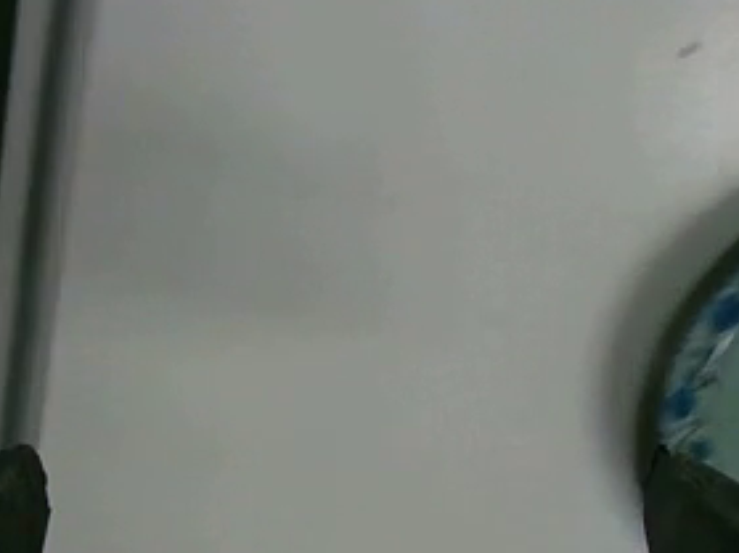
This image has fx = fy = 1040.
What's the depth of the surface at <517, 210> in this frame (cm)? Answer in JSON.

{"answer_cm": 29.0}

I want to know how far the surface at <684, 347> is from the camera. Use cm. Answer in JSON.

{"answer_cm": 28.6}

depth check: the surface at <46, 183> vs the surface at <716, 530>, which is farther
Answer in JSON.

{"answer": "surface at <46, 183>"}

Is the surface at <157, 340> at less than 10 cm from the camera? Answer in JSON.

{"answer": false}

the depth at the surface at <568, 443> (cm)? Answer in JSON.

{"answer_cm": 30.7}

